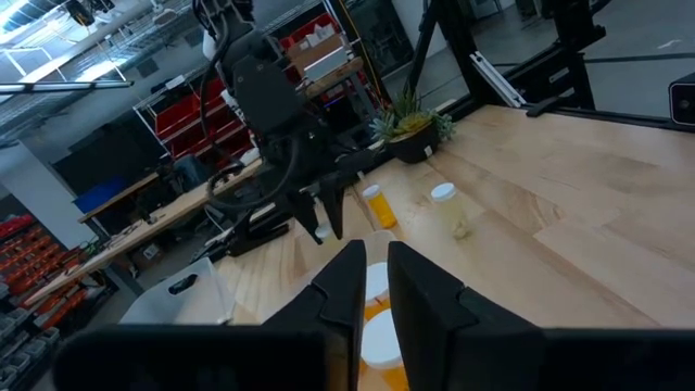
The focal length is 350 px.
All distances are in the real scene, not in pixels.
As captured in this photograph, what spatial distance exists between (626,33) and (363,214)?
11.564 feet

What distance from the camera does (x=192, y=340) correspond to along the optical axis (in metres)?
0.035

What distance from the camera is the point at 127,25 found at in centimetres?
426.1

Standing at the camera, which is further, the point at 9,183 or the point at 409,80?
the point at 9,183

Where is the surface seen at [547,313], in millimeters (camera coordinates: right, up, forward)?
(152, -88, 268)

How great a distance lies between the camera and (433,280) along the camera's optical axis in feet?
0.253

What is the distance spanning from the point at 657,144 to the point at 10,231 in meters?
5.002

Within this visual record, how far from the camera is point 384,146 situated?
74.6 centimetres

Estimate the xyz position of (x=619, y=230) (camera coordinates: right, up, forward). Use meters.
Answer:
(0.231, -0.027, 0.298)

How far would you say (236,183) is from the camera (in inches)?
84.67

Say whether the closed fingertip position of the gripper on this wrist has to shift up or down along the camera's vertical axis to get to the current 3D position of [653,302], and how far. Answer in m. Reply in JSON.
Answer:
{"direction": "down", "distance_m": 0.051}

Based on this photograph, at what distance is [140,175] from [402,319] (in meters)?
4.321

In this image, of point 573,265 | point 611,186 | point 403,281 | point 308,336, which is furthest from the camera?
point 611,186

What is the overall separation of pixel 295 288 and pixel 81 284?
4181 mm

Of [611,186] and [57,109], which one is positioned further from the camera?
[57,109]

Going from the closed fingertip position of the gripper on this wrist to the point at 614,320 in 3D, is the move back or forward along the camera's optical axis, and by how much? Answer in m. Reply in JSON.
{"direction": "forward", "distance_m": 0.129}

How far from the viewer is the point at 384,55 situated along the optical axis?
4.697 m

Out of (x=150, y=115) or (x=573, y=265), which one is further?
(x=150, y=115)

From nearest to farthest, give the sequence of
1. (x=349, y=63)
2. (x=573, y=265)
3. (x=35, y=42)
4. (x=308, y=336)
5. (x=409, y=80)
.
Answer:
(x=308, y=336) → (x=573, y=265) → (x=409, y=80) → (x=349, y=63) → (x=35, y=42)

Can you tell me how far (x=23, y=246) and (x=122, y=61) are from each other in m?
2.397

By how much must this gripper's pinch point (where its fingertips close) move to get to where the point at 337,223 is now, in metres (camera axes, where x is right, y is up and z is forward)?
(-0.027, -0.011, 0.337)

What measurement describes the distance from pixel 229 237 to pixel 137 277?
347.1 cm

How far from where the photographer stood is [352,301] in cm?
6.9

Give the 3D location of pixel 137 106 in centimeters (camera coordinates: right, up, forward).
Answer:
(-247.9, 107.5, 405.8)

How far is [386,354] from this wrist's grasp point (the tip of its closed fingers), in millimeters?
134

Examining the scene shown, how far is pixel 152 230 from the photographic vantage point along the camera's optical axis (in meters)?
2.325

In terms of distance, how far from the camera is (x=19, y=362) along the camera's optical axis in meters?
3.047
